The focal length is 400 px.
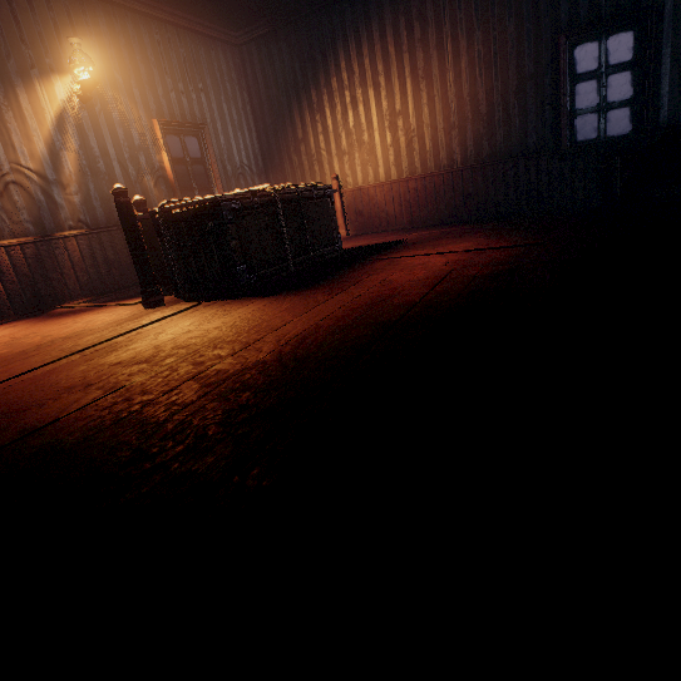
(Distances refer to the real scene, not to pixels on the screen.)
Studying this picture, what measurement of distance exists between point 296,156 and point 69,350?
626cm

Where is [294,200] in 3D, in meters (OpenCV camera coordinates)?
(-0.51, -1.58, 4.41)

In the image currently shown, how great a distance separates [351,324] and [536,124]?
213 inches

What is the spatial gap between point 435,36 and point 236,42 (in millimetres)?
3796

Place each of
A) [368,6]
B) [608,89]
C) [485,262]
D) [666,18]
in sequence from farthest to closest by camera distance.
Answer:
[608,89]
[368,6]
[666,18]
[485,262]

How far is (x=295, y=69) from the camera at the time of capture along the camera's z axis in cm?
707

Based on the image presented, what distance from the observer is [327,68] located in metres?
6.79

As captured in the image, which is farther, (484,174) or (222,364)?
(484,174)

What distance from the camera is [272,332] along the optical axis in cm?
237

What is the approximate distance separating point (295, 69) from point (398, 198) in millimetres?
3029

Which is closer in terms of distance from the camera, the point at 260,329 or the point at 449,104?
the point at 260,329

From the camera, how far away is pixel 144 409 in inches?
65.2

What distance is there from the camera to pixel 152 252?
15.0 feet

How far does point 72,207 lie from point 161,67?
281 cm

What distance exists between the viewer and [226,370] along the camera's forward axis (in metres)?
1.91

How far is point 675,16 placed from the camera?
464cm

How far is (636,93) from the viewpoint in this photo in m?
5.07

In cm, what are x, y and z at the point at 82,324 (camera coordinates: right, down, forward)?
(-234, -16, 368)

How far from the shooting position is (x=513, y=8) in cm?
531

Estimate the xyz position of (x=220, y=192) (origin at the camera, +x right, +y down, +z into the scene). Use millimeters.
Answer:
(-2144, -2664, 7073)

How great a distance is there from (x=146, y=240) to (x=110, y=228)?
1.36 m

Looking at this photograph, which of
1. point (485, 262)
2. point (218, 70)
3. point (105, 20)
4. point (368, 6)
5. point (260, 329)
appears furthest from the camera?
point (218, 70)

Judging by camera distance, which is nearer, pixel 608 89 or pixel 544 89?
pixel 544 89
